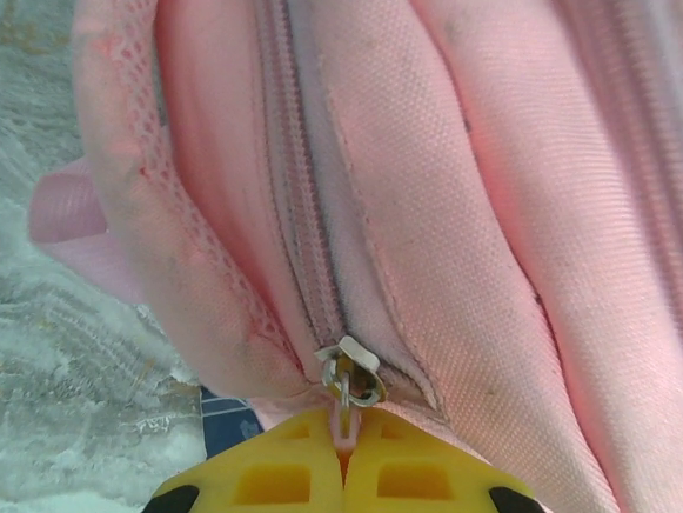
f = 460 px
### What's farther from the viewpoint: the spot at pixel <14, 439> or the spot at pixel <636, 420>?
The spot at pixel <14, 439>.

### distance from camera to the spot at pixel <272, 201> (cm)?
8.3 cm.

### Compute the depth of the spot at pixel <41, 271> in camera coordinates. (in cm)
17.1 cm.

### If you stretched a string from the spot at pixel <375, 278> straight to the spot at pixel <272, 201>, how long would it be (cm)?
2.3 cm.

### Quick sanity check: the spot at pixel <415, 95> more than 3 cm out from the camera? Yes or no?
Yes.

